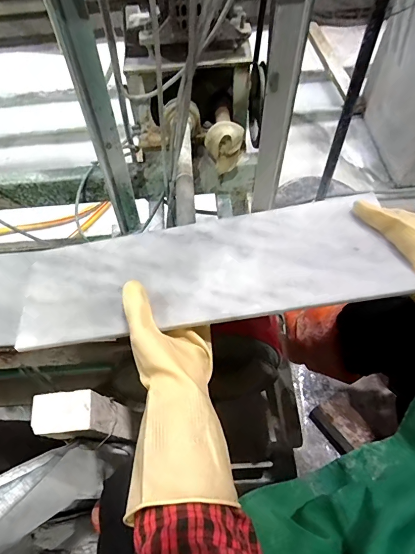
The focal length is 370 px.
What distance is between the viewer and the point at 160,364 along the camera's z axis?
35.6 cm

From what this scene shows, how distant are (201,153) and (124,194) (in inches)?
9.78

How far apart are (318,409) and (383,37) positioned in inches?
57.68

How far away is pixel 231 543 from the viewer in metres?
0.255

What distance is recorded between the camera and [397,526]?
12.52 inches

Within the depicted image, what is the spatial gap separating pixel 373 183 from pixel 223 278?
150.8 cm

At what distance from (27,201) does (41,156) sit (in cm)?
81.8

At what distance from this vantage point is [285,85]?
0.750 metres

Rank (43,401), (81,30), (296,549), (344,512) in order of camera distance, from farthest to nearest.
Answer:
1. (81,30)
2. (43,401)
3. (344,512)
4. (296,549)

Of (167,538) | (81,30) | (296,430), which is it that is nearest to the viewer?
(167,538)

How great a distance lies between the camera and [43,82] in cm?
211.8

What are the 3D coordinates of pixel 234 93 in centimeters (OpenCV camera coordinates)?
(6.4, -44.2, 94.7)

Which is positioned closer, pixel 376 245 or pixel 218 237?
pixel 376 245

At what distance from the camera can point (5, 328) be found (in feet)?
1.521

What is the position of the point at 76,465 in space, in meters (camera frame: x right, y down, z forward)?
(-0.207, 0.297, 0.545)

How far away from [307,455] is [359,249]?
829 millimetres

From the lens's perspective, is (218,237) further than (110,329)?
Yes

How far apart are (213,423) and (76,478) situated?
0.371 m

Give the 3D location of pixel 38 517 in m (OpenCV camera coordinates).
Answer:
(-0.320, 0.454, 0.640)

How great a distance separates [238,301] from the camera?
40.9 centimetres

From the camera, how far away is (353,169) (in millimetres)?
1751

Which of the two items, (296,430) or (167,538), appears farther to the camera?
(296,430)

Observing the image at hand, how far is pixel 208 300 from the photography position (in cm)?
41.3
